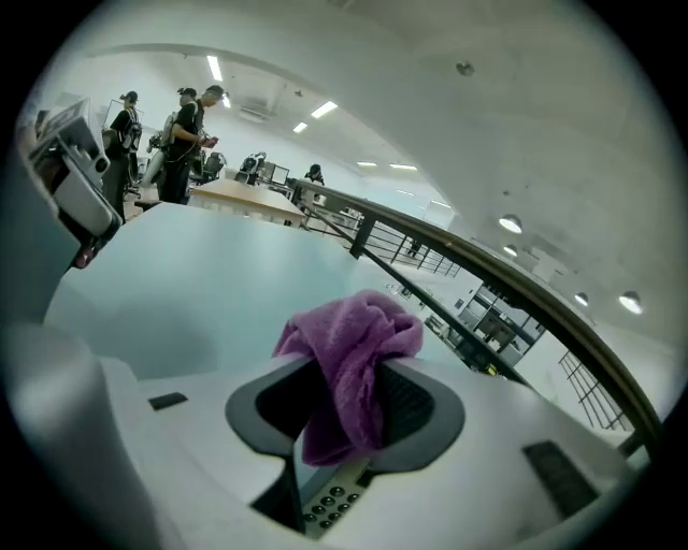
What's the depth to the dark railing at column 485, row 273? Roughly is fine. 40 cm
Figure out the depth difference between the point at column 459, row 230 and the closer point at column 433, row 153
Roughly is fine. 234 cm
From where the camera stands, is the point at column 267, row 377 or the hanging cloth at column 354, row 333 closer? the point at column 267, row 377
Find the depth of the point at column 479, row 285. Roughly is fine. 525 cm
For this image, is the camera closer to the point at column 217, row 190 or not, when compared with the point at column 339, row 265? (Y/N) N
